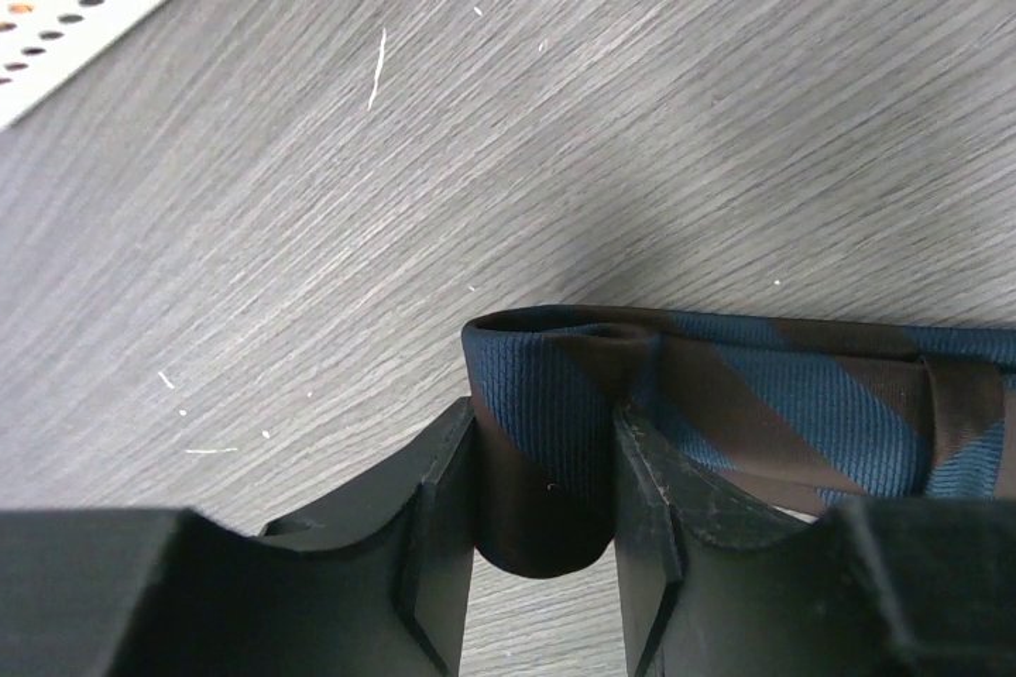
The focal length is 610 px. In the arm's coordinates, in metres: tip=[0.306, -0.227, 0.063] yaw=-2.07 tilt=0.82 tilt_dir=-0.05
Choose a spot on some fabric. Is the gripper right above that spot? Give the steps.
Fabric: pixel (824, 409)
Spot straight below the gripper: (605, 377)
Gap right in the image ≈ 0.063 m
Gap up in the image ≈ 0.000 m
Image right, in the arm's axes = (cos(yaw), sin(yaw)) = (cos(-2.07), sin(-2.07)) = (-0.479, -0.878)
Image up, in the arm's axes = (-sin(yaw), cos(yaw)) = (0.878, -0.479)
Move = gap right × image right + gap up × image up = 0.063 × (-0.479, -0.878) + 0.000 × (0.878, -0.479) = (-0.030, -0.055) m
New position = tip + move = (0.306, -0.227) + (-0.030, -0.055) = (0.276, -0.282) m
Length of the move = √((-0.030)² + (-0.055)²) = 0.063 m
Lined up (within 0.02 m)? 0.063 ≥ 0.02, so no
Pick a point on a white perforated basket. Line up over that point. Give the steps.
White perforated basket: pixel (31, 41)
Spot straight below the gripper: (605, 377)
Gap right in the image ≈ -0.227 m
Gap up in the image ≈ 0.121 m
Image right, in the arm's axes = (cos(yaw), sin(yaw)) = (cos(-2.07), sin(-2.07)) = (-0.479, -0.878)
Image up, in the arm's axes = (-sin(yaw), cos(yaw)) = (0.878, -0.479)
Move = gap right × image right + gap up × image up = -0.227 × (-0.479, -0.878) + 0.121 × (0.878, -0.479) = (0.215, 0.141) m
New position = tip + move = (0.306, -0.227) + (0.215, 0.141) = (0.521, -0.086) m
Length of the move = √(0.215² + 0.141²) = 0.257 m
Already lined up (within 0.02 m)? 0.257 ≥ 0.02, so no
